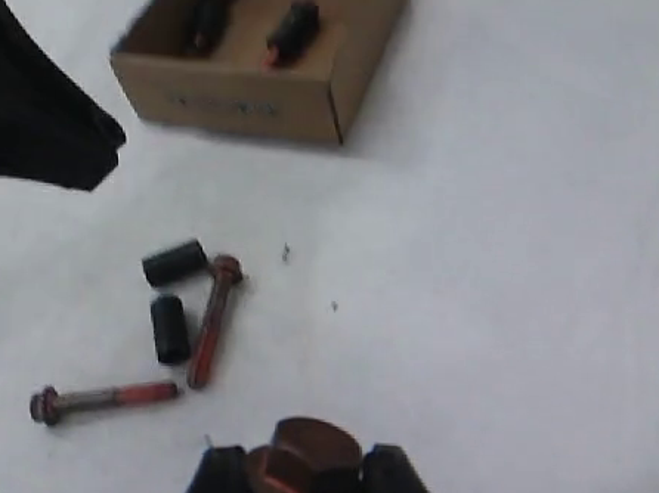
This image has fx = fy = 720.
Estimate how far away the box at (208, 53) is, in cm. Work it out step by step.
True size ≈ 17.1 cm
Endpoints: (111, 53), (383, 53)
Size in the image = 383 − 111 = 272 px
Depth = focal length × true size ÷ size in the image = 720 × 17.1 ÷ 272 = 45.3 cm
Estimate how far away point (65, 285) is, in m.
0.425
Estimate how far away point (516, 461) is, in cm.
31.8
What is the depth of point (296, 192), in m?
0.428
